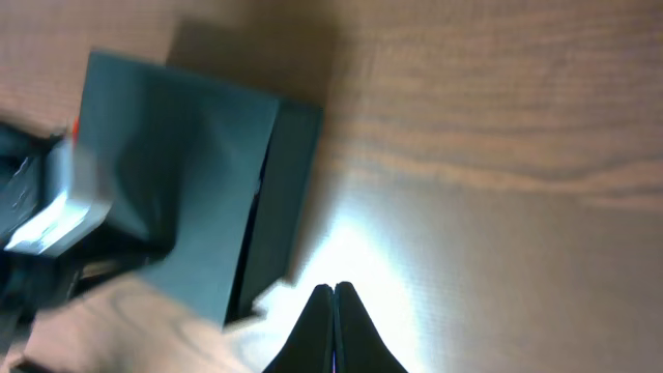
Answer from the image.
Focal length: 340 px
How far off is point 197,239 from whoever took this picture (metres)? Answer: 0.261
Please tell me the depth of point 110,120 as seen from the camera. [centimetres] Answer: 28.2
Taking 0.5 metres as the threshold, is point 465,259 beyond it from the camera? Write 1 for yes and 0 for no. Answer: 0
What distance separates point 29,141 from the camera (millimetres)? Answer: 173
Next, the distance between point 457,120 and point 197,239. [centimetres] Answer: 22.8
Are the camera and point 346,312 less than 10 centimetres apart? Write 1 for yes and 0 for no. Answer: 1
